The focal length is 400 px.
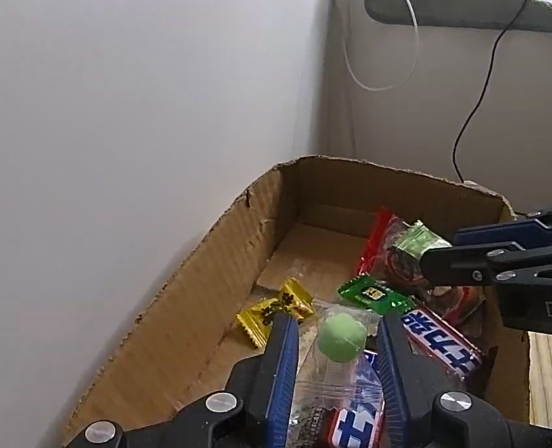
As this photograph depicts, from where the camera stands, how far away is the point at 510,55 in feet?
1.523

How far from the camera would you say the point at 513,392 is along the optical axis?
144 millimetres

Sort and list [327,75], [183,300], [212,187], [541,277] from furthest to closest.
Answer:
1. [327,75]
2. [212,187]
3. [183,300]
4. [541,277]

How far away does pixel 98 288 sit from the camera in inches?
7.40

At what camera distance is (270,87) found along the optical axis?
1.224 feet

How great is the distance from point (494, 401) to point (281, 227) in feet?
0.632

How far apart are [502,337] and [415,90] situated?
44.9 centimetres

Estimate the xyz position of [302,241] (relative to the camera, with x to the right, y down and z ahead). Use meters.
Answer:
(0.020, 0.013, 0.306)

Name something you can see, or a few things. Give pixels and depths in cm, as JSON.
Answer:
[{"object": "green round candy", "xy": [340, 339], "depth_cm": 12.0}]

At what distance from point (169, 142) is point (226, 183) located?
93mm

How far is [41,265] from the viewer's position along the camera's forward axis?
14.9cm

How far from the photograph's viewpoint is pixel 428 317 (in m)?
0.213

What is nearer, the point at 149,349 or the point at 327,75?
the point at 149,349

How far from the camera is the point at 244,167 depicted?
1.158ft

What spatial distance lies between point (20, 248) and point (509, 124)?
1.982 feet

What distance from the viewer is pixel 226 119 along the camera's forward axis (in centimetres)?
29.9

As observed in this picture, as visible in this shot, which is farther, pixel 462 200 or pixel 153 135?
pixel 462 200

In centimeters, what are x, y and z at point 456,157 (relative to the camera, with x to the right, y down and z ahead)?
(27.3, -10.3, 56.8)
